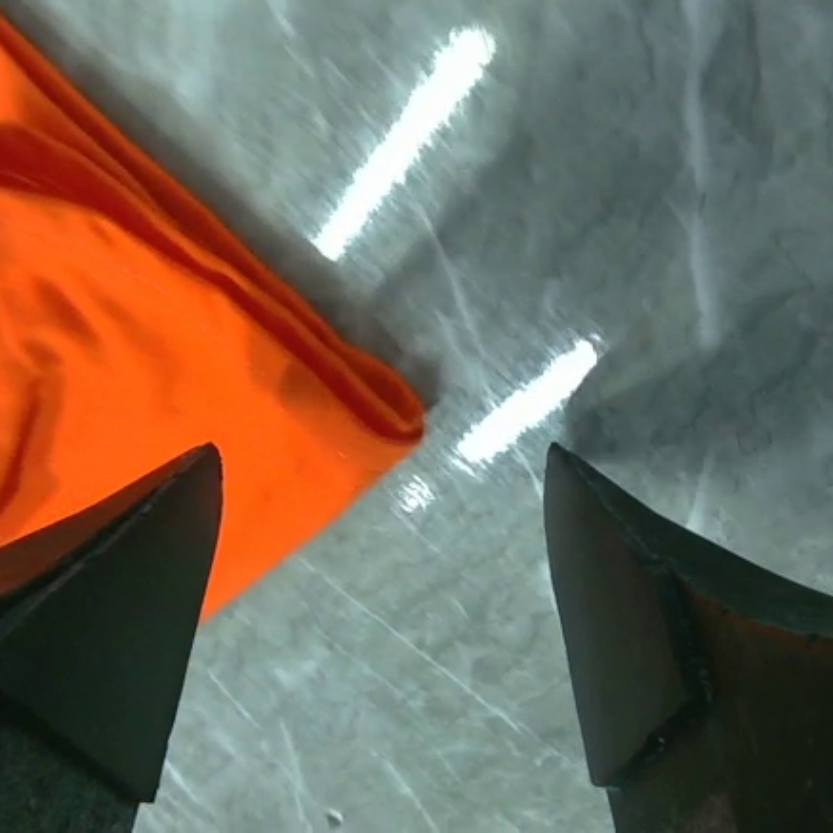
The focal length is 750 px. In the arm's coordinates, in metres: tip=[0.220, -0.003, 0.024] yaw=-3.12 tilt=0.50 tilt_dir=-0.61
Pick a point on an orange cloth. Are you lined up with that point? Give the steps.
Orange cloth: at (20, 319)
Spot straight below the gripper: (395, 441)
Gap right in the image ≈ -0.085 m
Gap up in the image ≈ 0.017 m
Image right, in the arm's axes = (cos(yaw), sin(yaw)) = (cos(-3.12), sin(-3.12)) = (-1.000, -0.022)
Image up, in the arm's axes = (-sin(yaw), cos(yaw)) = (0.022, -1.000)
Move = gap right × image right + gap up × image up = -0.085 × (-1.000, -0.022) + 0.017 × (0.022, -1.000) = (0.085, -0.015) m
New position = tip + move = (0.220, -0.003) + (0.085, -0.015) = (0.305, -0.018) m
Length of the move = √(0.085² + (-0.015)²) = 0.086 m
Lined up (within 0.02 m)? 0.086 ≥ 0.02, so no
